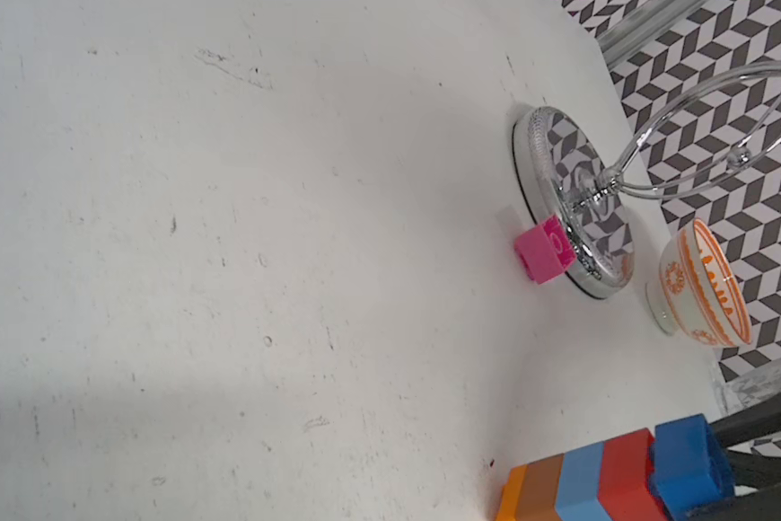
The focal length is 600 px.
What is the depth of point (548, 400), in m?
0.352
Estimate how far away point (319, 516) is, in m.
0.203
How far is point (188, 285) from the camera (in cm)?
19.7
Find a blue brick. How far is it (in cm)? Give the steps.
Position in the image: (694, 477)
Edge pixels: (653, 488), (721, 448)
Span in pixels = √((721 - 653)² + (488 - 448)²) = 79 px
Physical span ≈ 3.0 cm
Distance = focal length · physical span / span in pixels = 600 · 3.0 / 79 = 22.8 cm
